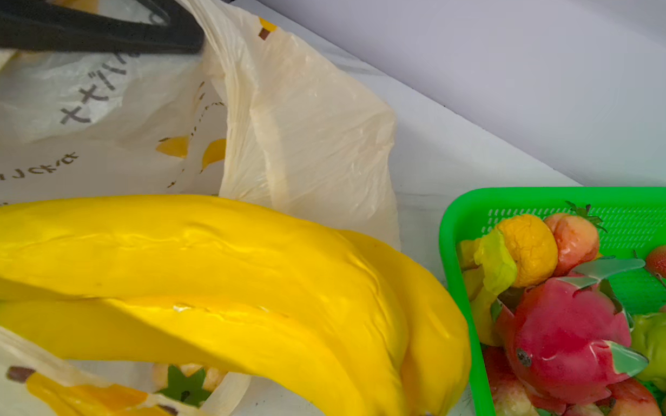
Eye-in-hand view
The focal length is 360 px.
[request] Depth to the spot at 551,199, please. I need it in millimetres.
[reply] 351 mm
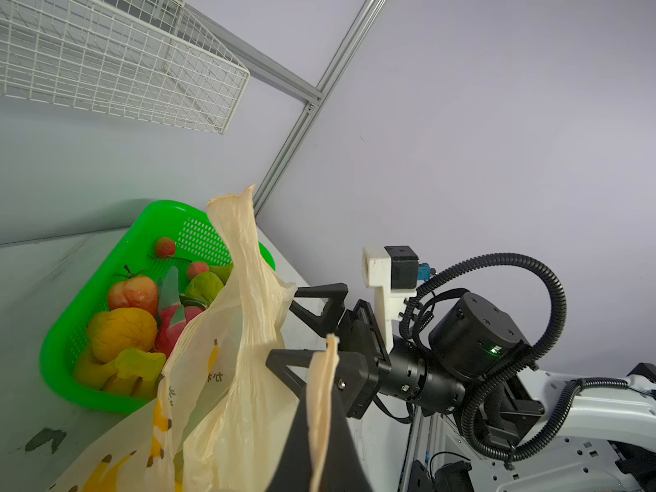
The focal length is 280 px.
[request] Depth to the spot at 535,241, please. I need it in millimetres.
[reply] 627 mm
